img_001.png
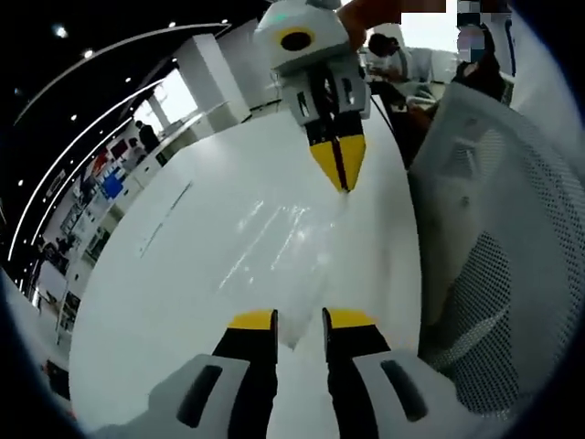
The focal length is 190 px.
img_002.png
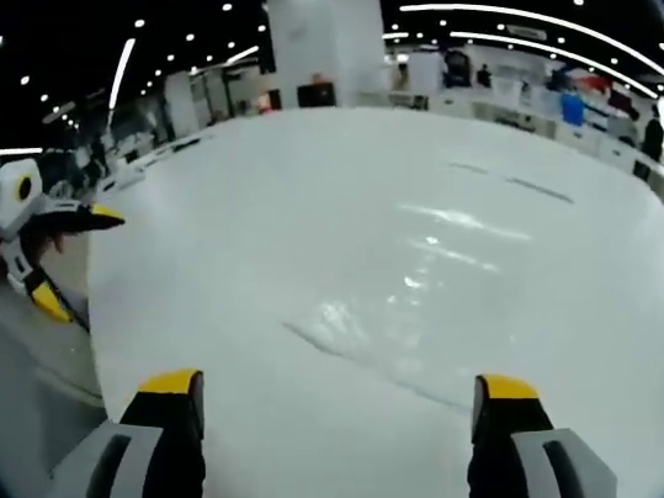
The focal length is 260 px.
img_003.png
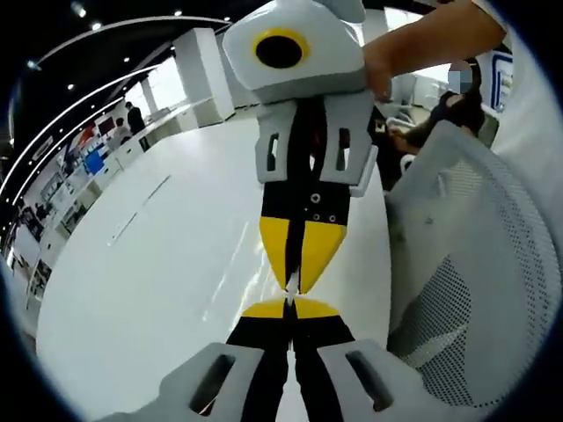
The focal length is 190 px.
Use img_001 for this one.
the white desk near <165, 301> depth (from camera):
10.2 inches
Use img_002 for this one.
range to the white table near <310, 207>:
13.2 inches
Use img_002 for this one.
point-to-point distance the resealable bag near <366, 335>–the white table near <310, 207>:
7.9 inches
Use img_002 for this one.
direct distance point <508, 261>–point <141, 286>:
15.8 inches
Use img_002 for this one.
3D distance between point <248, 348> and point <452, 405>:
5.7 inches
